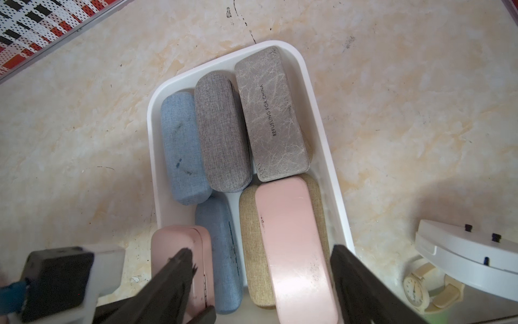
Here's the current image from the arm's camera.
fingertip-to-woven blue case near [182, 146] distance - 22.7 centimetres
